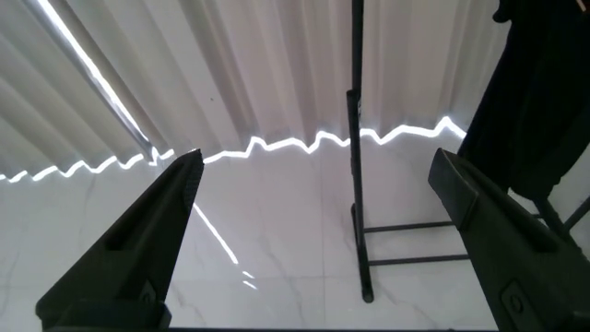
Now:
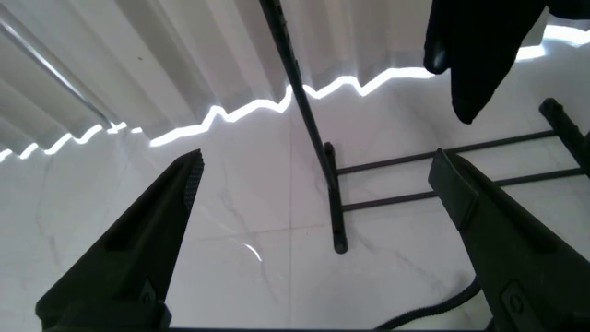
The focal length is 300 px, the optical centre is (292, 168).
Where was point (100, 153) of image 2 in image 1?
[144, 183]
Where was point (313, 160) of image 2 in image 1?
[344, 216]
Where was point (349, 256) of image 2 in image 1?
[375, 306]
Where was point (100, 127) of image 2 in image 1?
[142, 157]
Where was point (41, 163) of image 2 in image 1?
[86, 183]
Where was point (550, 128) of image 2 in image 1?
[538, 213]
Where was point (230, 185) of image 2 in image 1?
[268, 230]
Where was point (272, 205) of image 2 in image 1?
[307, 252]
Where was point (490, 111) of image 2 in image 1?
hidden
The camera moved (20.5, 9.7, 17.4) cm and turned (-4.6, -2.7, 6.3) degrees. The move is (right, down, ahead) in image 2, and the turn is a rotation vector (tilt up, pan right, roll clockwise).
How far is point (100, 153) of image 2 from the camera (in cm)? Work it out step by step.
In image 1: (144, 183)
Lens distortion: small
Corrected for the turn = (144, 183) rotated by (4.6, 2.7, -6.3) degrees = (163, 174)
Parallax in x = 163 - 100 = 63 px
Pixels from centre = 163 - 292 = -129 px
Depth = (focal length * move right - pixels from centre * move ahead) / parallax = (300 * 20.5 - (-129) * 17.4) / 63 = (6150 - (-2244.6)) / 63 = 8394.6 / 63 = 133.2 cm
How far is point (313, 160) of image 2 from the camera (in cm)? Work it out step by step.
In image 1: (344, 216)
Lens distortion: small
Corrected for the turn = (344, 216) rotated by (4.6, 2.7, -6.3) degrees = (362, 185)
Parallax in x = 362 - 313 = 49 px
Pixels from centre = 362 - 292 = 70 px
Depth = (focal length * move right - pixels from centre * move ahead) / parallax = (300 * 20.5 - 70 * 17.4) / 49 = (6150 - 1218) / 49 = 4932 / 49 = 100.7 cm
